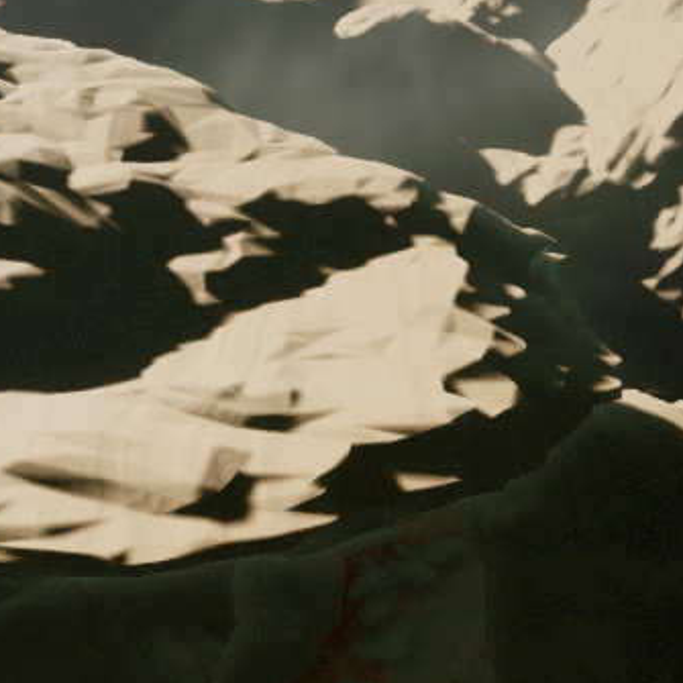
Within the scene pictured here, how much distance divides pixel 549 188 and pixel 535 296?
42.2 m

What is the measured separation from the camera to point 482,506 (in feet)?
83.3

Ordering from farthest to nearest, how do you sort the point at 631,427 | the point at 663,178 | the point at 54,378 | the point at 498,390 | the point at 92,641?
1. the point at 663,178
2. the point at 631,427
3. the point at 92,641
4. the point at 54,378
5. the point at 498,390

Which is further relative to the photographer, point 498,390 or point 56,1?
point 56,1

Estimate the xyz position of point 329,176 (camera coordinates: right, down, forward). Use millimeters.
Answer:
(-163, -4295, 17600)

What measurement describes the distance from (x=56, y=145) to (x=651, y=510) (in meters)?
21.8

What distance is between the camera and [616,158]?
53280mm

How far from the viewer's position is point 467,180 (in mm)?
57445

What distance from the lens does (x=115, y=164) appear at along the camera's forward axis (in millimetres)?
18388

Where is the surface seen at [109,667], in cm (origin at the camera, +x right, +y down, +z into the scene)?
(-514, 752, 1598)

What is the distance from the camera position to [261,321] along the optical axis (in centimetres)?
1534

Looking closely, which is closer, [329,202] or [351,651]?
[329,202]

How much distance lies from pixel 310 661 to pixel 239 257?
19907 millimetres

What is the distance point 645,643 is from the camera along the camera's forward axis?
1917cm

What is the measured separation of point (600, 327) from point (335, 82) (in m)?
34.6

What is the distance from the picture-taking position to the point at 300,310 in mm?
15285

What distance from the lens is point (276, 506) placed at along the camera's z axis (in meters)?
11.0

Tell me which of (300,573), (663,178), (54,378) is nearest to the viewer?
(54,378)

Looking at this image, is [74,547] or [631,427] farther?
[631,427]

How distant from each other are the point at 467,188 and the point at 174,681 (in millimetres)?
49424

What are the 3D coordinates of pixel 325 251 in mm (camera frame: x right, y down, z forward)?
(-266, -2249, 17003)

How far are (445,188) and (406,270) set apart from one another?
149 feet

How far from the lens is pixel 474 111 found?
6327 cm
